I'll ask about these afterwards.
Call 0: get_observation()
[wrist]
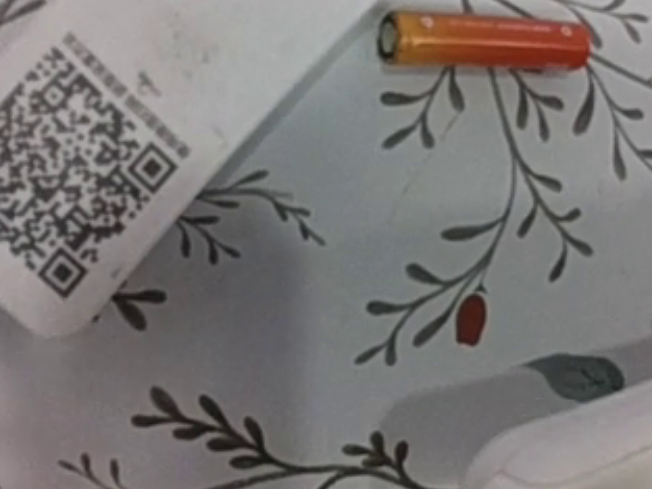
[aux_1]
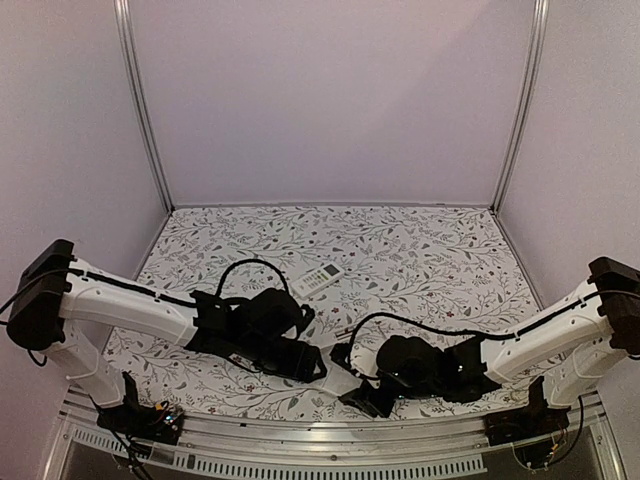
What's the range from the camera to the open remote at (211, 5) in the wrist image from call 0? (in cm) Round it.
roughly 10 cm
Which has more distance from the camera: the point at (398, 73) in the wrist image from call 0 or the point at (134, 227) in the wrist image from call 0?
the point at (398, 73) in the wrist image from call 0
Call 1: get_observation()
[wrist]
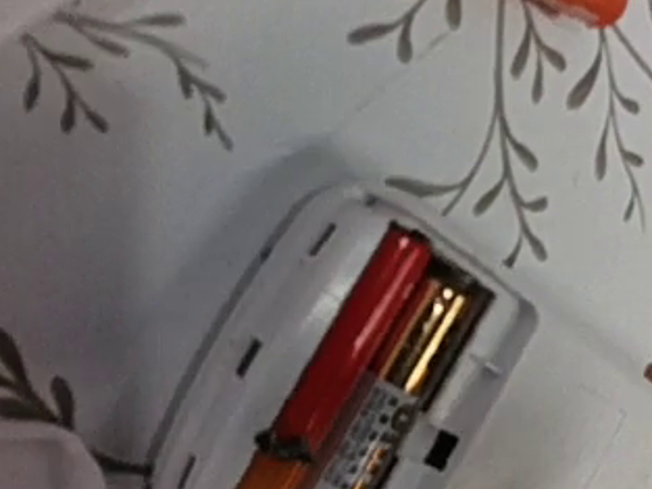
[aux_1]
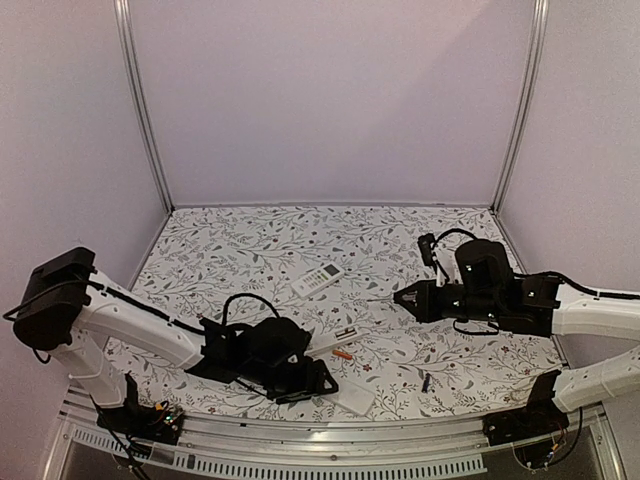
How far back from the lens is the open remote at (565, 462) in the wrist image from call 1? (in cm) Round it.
roughly 11 cm
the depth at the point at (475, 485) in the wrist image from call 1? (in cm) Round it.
roughly 10 cm
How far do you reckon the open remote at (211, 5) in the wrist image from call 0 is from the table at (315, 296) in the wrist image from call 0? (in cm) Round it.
roughly 6 cm
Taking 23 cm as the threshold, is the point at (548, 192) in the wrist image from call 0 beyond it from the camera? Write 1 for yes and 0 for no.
0
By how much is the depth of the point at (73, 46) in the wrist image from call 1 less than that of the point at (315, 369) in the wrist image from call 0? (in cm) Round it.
6 cm
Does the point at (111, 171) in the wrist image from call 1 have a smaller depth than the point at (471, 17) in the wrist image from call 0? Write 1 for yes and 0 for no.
1
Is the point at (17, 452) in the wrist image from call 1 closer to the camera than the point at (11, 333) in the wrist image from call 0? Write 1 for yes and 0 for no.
1
